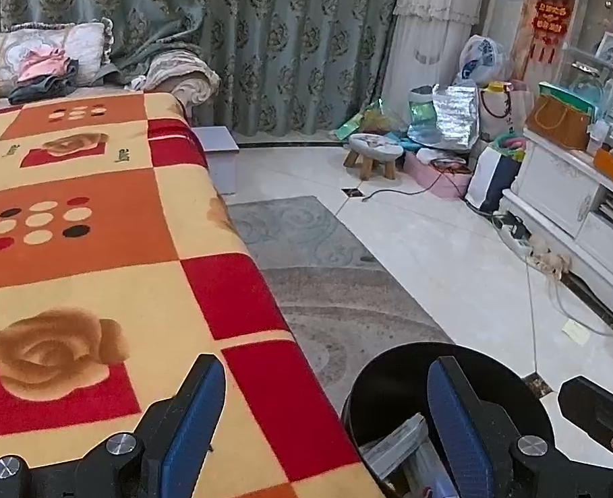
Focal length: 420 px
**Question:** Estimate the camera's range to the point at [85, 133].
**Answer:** About 0.74 m.

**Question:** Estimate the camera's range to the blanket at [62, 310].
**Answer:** About 0.35 m.

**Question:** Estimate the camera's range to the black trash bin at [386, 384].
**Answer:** About 0.40 m.

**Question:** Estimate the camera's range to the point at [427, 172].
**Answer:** About 1.95 m.

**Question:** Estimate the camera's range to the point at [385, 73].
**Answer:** About 2.35 m.

